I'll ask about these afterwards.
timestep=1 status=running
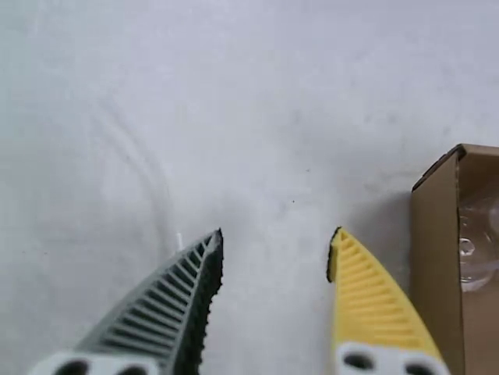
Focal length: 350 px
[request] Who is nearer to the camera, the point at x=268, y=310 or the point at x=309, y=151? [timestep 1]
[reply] the point at x=268, y=310
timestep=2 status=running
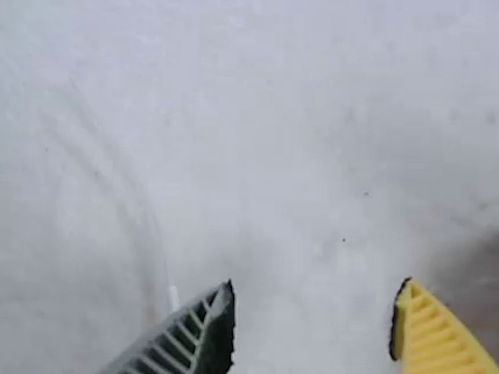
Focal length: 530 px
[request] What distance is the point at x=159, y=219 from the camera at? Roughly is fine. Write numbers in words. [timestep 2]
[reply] twenty-one centimetres
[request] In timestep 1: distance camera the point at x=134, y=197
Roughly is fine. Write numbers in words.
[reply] twenty centimetres
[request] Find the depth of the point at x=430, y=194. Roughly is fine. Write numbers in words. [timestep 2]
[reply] twenty centimetres
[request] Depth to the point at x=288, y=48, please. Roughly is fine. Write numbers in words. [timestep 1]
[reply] twenty-four centimetres
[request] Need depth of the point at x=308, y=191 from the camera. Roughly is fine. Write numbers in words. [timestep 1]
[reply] twenty centimetres
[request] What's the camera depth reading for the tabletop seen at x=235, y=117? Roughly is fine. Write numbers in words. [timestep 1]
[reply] twenty-two centimetres
